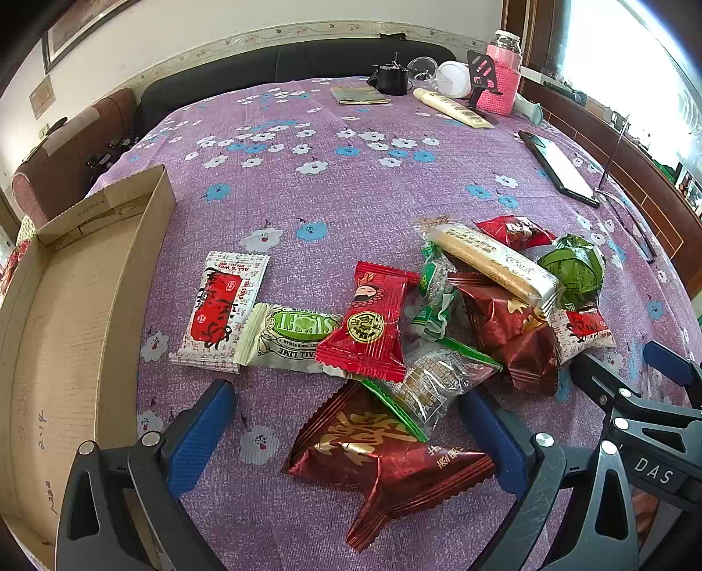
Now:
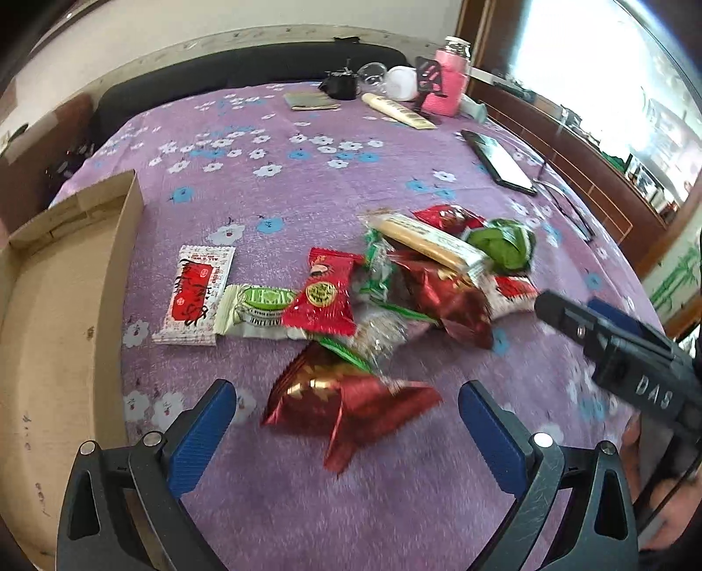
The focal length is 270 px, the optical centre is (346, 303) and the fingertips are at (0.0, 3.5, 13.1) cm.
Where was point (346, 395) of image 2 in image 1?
[383, 465]
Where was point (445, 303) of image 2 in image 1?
[513, 342]
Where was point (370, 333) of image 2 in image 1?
[421, 381]
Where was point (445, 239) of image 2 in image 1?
[514, 260]
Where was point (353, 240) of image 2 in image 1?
[408, 254]
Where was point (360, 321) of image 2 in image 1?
[411, 364]
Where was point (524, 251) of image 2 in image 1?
[599, 277]
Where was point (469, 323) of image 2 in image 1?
[537, 368]
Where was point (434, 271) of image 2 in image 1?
[502, 302]
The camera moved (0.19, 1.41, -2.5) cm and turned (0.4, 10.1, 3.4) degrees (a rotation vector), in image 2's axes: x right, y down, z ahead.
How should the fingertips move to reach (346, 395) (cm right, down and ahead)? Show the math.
In image 1: (383, 465)
Lens distortion: too large to triangulate
Estimated depth: about 9.1 cm
Right of the camera = (x - centre x) * depth / focal length = (346 - 346) * 9.1 / 270 = 0.0 cm
Down from the camera = (y - centre y) * depth / focal length = (395 - 303) * 9.1 / 270 = 3.1 cm
From the fingertips = (right, down, depth) - fingertips = (0.0, 3.1, 9.1) - (0.0, 3.5, 13.1) = (0.0, -0.4, -4.0) cm
Would the fingertips close on that exact spot? maybe
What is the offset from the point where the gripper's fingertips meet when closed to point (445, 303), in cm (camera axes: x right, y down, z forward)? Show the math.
In image 1: (513, 342)
Lens distortion: too large to triangulate
Estimated depth: about 13.1 cm
Right of the camera: about 5.1 cm
Down from the camera: about 0.0 cm
From the fingertips = (right, down, depth) - fingertips = (5.1, 0.0, 13.1) - (0.0, 3.5, 13.1) = (5.1, -3.5, 0.0) cm
Would the fingertips close on that exact spot? no
